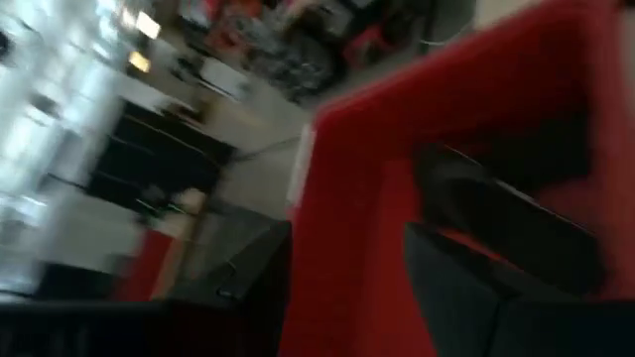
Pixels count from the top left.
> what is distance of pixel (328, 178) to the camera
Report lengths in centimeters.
60.5 centimeters
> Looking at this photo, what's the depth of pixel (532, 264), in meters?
0.363 meters
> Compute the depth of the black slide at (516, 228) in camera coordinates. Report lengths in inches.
15.1 inches
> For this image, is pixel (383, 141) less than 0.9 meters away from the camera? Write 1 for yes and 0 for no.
1
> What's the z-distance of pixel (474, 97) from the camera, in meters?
0.490 meters
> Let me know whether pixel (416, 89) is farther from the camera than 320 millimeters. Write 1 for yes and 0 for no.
1
